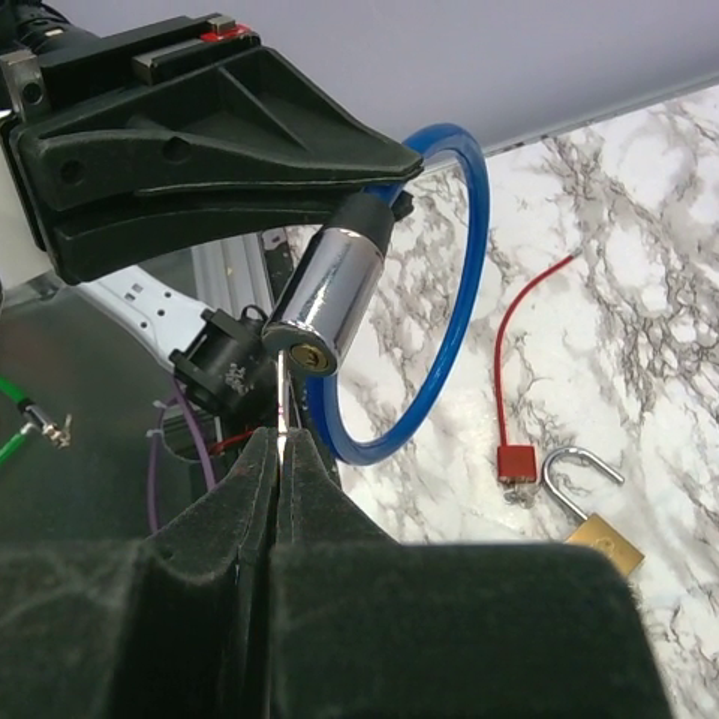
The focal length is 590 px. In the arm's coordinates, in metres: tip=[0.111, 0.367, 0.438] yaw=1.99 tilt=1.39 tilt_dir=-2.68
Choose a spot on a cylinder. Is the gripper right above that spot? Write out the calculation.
Cylinder: pixel (324, 303)
Spot straight below the gripper: (413, 616)
Offset right in the image ≈ 0.011 m, ignoring height (the point only appears left of the landing spot because of the viewpoint)
Offset up in the image ≈ 0.038 m
Image right, in the arm's axes = (cos(yaw), sin(yaw)) = (cos(1.99), sin(1.99)) = (-0.407, 0.913)
Image up, in the arm's axes = (-sin(yaw), cos(yaw)) = (-0.913, -0.407)
Move = offset right * image right + offset up * image up = 0.011 * (-0.407, 0.913) + 0.038 * (-0.913, -0.407) = (-0.039, -0.005) m
Target = tip + move = (0.111, 0.367) + (-0.039, -0.005) = (0.072, 0.362) m
Length of the move = sqrt((-0.039)^2 + (-0.005)^2) = 0.039 m
Lined up (within 0.02 m)? 0.039 >= 0.02, so no
